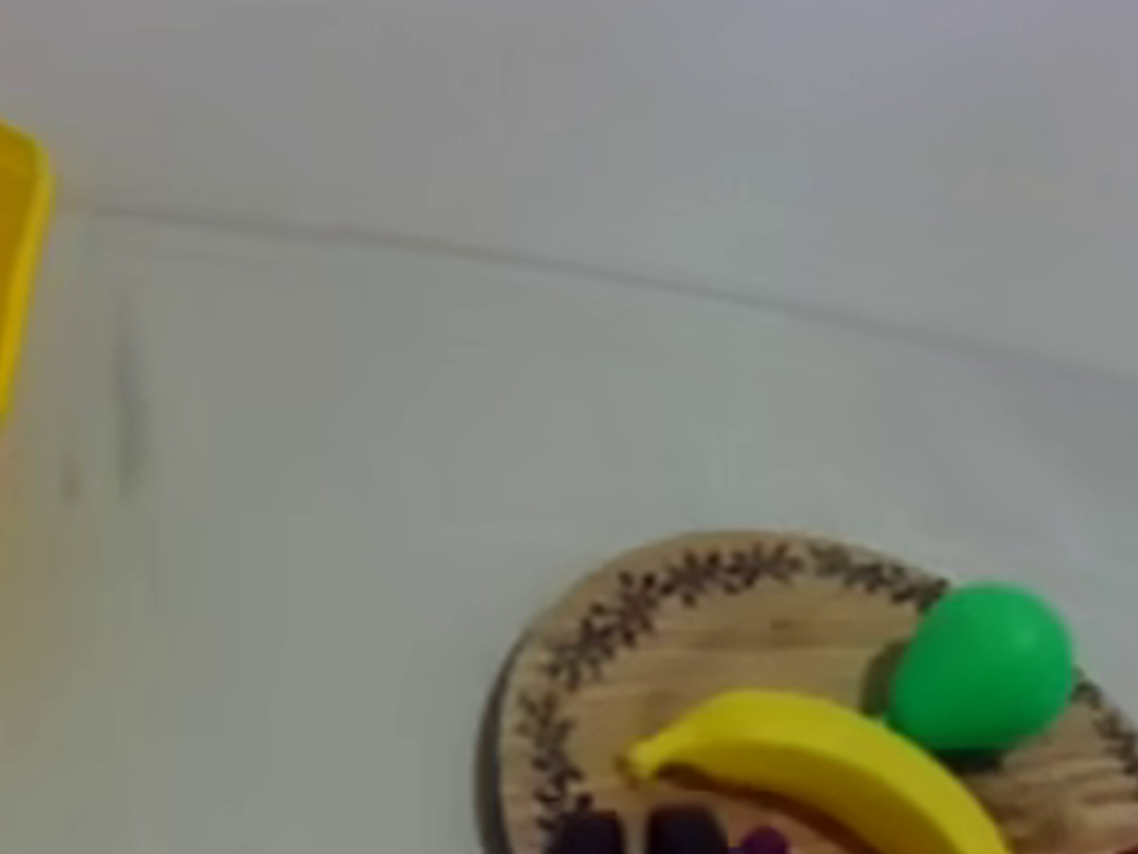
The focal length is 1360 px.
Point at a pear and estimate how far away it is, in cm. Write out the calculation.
Position in the image: (985, 663)
Edges: (916, 631), (1055, 718)
Span in pixels = √((1055 − 916)² + (718 − 631)²) = 164 px
Real span ≈ 6.8 cm
Distance from the camera = focal length × real span ÷ span in pixels = 1360 × 6.8 ÷ 164 = 56.4 cm
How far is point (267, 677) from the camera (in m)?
0.472
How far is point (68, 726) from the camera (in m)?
0.427
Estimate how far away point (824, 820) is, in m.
0.497
